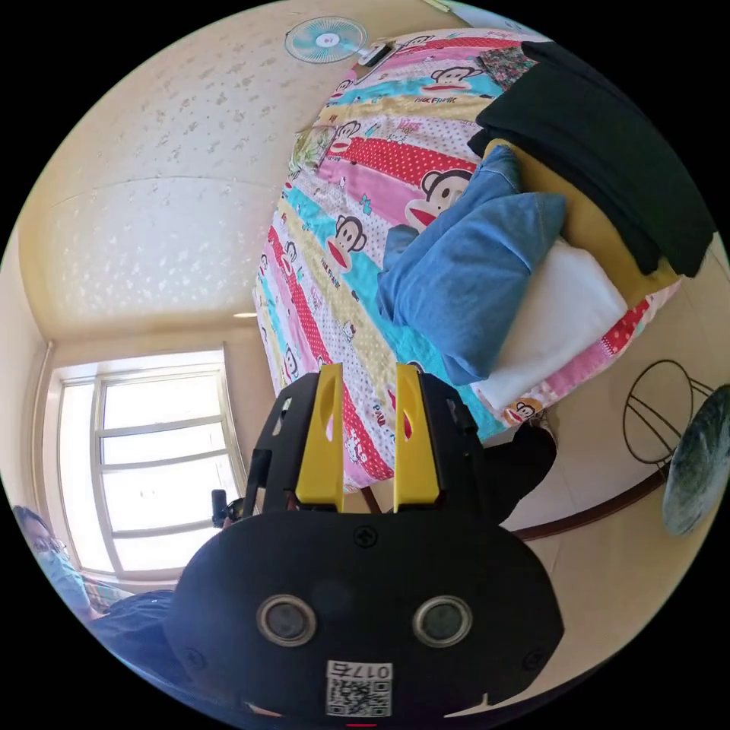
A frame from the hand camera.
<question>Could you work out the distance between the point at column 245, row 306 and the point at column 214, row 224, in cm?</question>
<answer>76 cm</answer>
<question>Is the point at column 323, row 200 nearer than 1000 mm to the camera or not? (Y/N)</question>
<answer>Y</answer>
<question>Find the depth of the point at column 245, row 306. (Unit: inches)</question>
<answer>63 in</answer>
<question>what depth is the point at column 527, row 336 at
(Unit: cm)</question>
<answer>18 cm</answer>
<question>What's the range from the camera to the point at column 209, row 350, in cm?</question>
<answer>144 cm</answer>
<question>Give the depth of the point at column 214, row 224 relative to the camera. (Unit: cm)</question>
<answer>90 cm</answer>
